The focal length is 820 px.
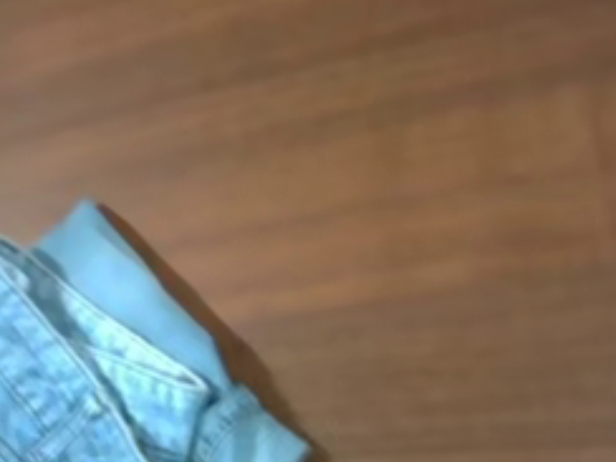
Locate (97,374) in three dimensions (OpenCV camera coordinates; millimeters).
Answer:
(-110, 75, 413)

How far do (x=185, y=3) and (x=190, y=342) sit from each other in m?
0.248

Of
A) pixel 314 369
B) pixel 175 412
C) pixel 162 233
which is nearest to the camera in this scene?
pixel 175 412

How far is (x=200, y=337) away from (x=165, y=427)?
0.180ft

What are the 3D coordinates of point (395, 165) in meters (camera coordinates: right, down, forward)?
(0.046, -0.036, 0.479)

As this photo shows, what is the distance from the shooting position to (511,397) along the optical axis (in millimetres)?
417

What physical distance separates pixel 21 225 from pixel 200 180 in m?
0.124

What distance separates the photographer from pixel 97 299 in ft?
1.444

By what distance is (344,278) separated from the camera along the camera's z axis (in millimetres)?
458

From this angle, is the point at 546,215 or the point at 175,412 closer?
the point at 175,412

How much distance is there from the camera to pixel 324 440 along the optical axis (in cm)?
42.5

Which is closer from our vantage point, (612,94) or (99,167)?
(612,94)

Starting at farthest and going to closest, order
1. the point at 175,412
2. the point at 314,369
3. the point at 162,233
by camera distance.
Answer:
the point at 162,233, the point at 314,369, the point at 175,412

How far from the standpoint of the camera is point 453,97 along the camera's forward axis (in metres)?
0.488

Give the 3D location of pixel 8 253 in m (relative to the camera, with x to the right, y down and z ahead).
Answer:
(-0.168, 0.012, 0.442)

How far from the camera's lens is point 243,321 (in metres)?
0.459

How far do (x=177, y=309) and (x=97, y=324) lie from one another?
4.5 centimetres

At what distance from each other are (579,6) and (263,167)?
0.638ft

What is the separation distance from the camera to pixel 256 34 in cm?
53.3

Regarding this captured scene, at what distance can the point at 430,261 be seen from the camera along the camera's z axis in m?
0.453

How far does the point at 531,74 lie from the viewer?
0.484 meters

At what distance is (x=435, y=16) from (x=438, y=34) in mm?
12
